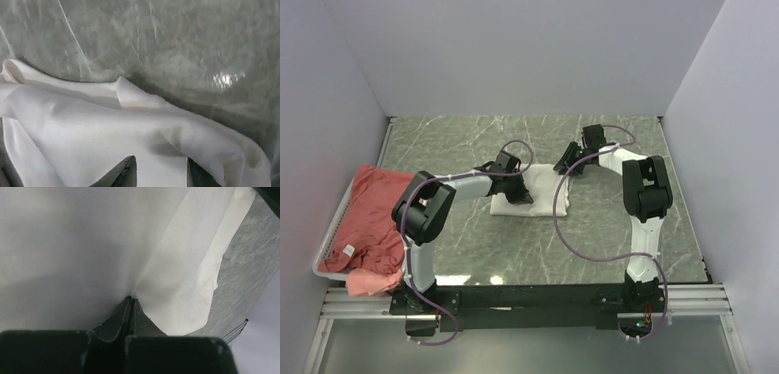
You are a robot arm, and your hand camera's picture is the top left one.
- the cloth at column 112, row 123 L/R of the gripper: left
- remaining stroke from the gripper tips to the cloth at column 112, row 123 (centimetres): 2.3
